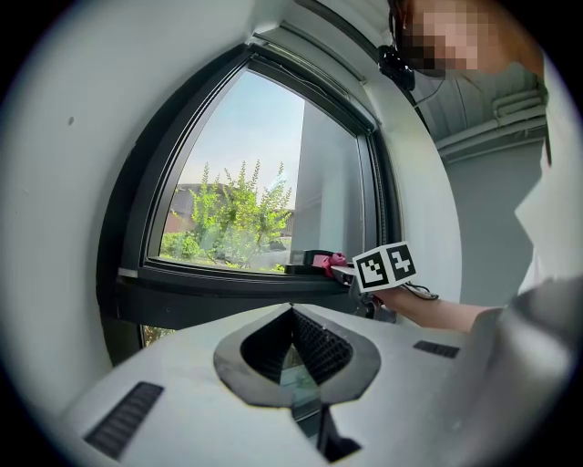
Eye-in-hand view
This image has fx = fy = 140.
**Length of the straight line joining the distant cloth at <328, 261> and pixel <250, 130>? I need it in inches.**
17.4 inches

**Based on this photo, what's the distance between pixel <311, 183> and pixel <345, 223>? I need it in inches.**
9.1 inches

**What's the depth of the distant cloth at <328, 261> in this frame? I need it in inches.**
13.7 inches

**Quick check: how far is pixel <332, 205> from pixel <339, 295>? I need it in inches.**
13.2 inches

**How far back is pixel <269, 215> relative to pixel <339, 295>, as seen by the camera? I need it in inches.**
2.1 inches

**Is pixel <185, 278> nearer than 10 inches to the camera or not?**
yes

**How far does the camera sit from pixel <332, 205>? I need it in inches.**
20.4 inches

